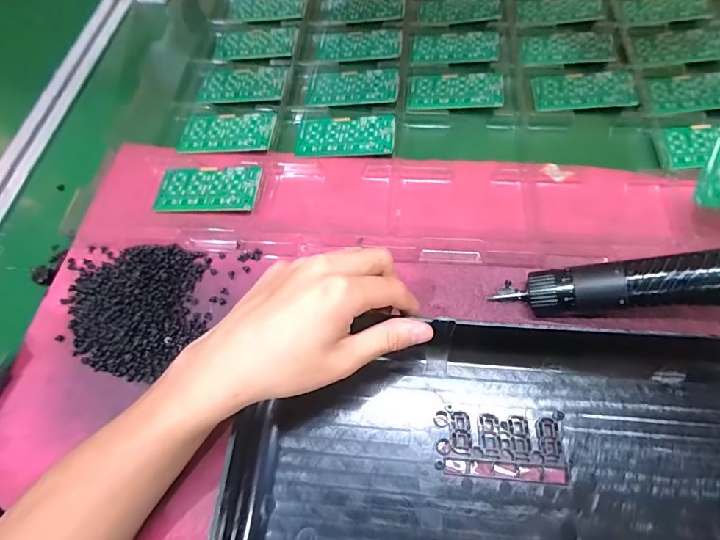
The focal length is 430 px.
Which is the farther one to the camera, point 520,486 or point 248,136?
point 248,136

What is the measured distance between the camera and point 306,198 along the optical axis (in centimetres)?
38.9

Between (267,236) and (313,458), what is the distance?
0.182 m

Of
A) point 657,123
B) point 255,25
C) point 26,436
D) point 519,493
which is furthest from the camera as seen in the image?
point 255,25

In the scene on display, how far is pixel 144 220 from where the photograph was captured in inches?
15.41

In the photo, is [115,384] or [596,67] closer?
[115,384]

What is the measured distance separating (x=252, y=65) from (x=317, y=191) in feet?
0.623

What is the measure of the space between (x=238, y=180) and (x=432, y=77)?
228 millimetres

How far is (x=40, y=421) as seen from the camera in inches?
12.63

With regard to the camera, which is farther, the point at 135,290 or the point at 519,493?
the point at 135,290

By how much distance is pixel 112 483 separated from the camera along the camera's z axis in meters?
0.234

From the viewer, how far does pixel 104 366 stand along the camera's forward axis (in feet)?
1.089

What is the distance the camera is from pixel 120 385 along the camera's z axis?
32.6 centimetres

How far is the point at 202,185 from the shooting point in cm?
39.8

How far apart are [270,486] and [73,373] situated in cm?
17.9

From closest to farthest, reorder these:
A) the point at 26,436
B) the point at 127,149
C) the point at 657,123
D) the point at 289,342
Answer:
the point at 289,342 < the point at 26,436 < the point at 657,123 < the point at 127,149

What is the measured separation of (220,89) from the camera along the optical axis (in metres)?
0.460

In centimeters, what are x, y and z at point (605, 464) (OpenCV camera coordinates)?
(15.8, 12.5, 27.4)

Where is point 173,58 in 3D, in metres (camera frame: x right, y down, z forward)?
(-0.214, -0.243, 0.500)

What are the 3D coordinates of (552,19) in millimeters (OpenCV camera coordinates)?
(219, -285, 483)

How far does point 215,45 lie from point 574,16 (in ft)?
1.338

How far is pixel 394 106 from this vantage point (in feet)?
1.397

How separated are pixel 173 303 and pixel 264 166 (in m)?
0.145
